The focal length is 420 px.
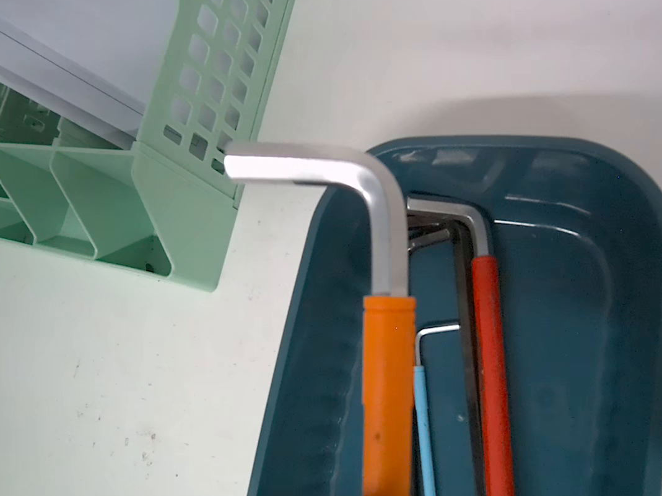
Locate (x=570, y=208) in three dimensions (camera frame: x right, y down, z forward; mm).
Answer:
(132, -20, 219)

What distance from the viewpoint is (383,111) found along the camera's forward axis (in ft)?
1.005

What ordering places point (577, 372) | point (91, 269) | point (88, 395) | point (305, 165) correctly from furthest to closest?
1. point (91, 269)
2. point (88, 395)
3. point (577, 372)
4. point (305, 165)

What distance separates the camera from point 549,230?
0.227 meters

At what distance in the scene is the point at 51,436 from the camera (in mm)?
366

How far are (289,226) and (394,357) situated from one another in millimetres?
236

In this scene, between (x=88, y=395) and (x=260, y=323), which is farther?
(x=88, y=395)

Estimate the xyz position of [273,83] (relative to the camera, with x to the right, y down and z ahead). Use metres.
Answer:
(-0.044, -0.124, 0.362)

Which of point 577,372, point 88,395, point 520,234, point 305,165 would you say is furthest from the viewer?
point 88,395

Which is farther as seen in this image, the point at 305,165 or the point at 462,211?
the point at 462,211

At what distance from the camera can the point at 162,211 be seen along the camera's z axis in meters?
0.291

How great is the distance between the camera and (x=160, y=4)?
33.0 centimetres

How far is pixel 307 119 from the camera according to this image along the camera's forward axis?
0.336 m

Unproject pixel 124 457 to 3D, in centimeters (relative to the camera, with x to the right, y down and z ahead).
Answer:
(-15.6, 15.1, 32.3)

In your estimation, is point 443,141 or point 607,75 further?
point 607,75

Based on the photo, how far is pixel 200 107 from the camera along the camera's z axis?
1.038 ft

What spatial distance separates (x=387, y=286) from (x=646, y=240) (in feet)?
0.459

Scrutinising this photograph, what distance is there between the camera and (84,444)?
1.135ft

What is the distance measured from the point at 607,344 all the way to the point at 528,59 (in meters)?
0.173

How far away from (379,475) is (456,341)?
0.166m

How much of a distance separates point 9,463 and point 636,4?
22.67 inches

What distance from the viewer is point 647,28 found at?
239 millimetres

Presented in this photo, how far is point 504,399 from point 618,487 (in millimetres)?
59
